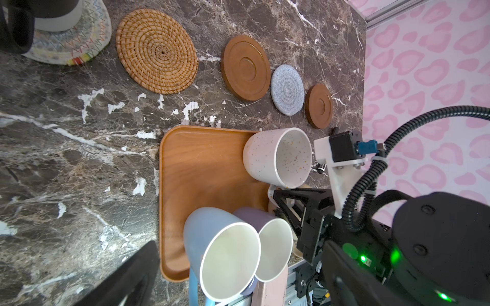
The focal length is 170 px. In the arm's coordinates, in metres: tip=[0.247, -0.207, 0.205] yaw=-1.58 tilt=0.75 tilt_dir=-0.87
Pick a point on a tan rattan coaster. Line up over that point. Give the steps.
Tan rattan coaster: at (157, 53)
Going straight down, the gripper lands at: (164, 188)
Error right in the image ≈ -0.009 m
Error up in the image ≈ 0.180 m
Image right, in the arm's axes = (cos(yaw), sin(yaw)) = (cos(-1.58), sin(-1.58)) = (-0.009, -1.000)
Image up, in the arm's axes = (-sin(yaw), cos(yaw)) = (1.000, -0.009)
Move = error right × image right + error up × image up = -0.009 × (-0.009, -1.000) + 0.180 × (1.000, -0.009) = (0.180, 0.007) m
Target = tip + move = (0.247, -0.207) + (0.180, 0.007) = (0.427, -0.200) m
Length of the move = √(0.180² + 0.007²) = 0.180 m
Lined up already (within 0.02 m)? 0.180 ≥ 0.02, so no
